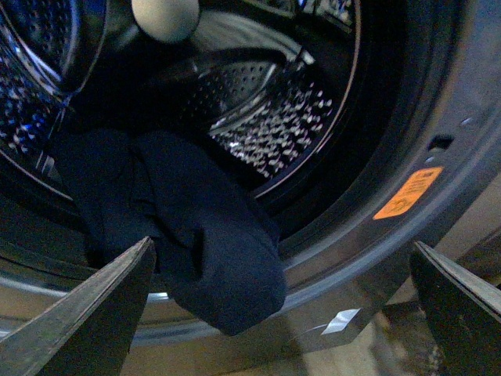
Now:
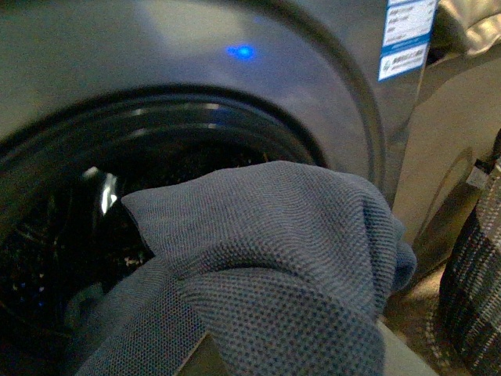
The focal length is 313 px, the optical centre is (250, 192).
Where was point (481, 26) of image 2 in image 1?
out of view
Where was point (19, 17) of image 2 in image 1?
out of view
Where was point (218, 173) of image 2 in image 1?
moved
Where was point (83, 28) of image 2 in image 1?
out of view
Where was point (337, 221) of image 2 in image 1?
moved
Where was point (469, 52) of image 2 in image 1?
out of view
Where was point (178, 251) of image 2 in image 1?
on the gripper
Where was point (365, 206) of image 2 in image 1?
on the gripper
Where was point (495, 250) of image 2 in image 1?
out of view
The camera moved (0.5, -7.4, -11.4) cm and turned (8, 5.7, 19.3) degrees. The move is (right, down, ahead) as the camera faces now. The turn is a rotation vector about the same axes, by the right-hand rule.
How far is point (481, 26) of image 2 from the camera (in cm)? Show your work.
In image 1: out of view, so can't triangulate
Depth ≈ 31.9 cm
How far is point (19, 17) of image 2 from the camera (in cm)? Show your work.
In image 1: out of view, so can't triangulate
Depth ≈ 15.1 cm
